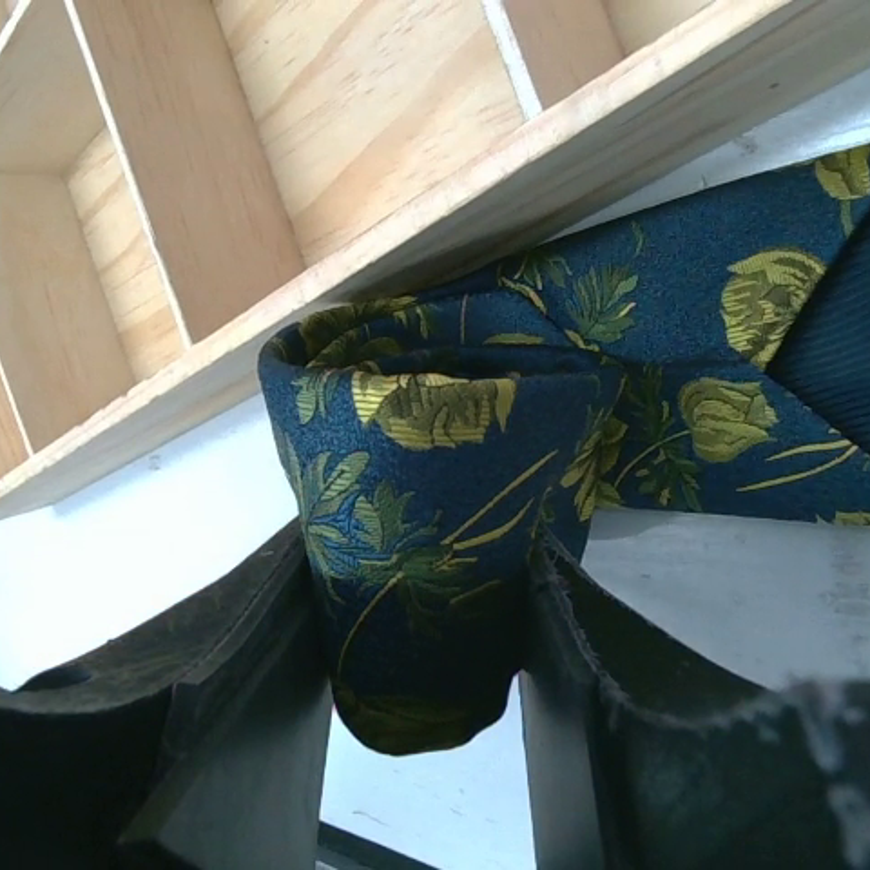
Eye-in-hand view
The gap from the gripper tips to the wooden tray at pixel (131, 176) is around 12 centimetres.
